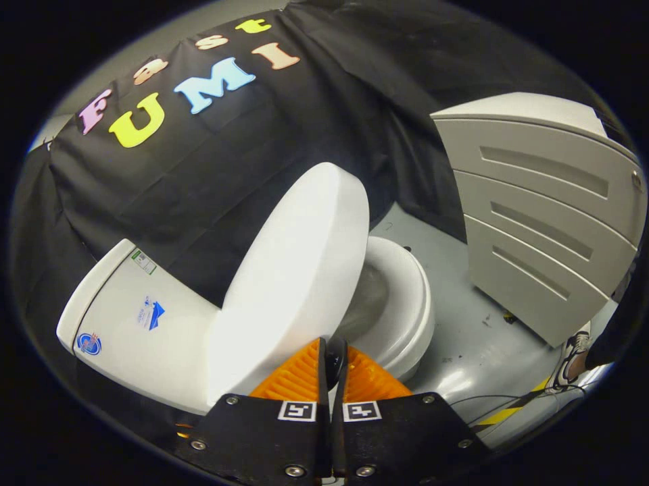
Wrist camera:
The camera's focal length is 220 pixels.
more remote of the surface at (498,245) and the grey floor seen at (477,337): grey floor seen at (477,337)
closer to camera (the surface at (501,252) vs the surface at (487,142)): surface at (487,142)
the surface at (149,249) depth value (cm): 81.2
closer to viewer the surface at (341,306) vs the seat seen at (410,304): surface at (341,306)
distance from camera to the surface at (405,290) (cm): 28.4
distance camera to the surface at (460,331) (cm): 46.3
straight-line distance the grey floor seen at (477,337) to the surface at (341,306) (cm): 53.0
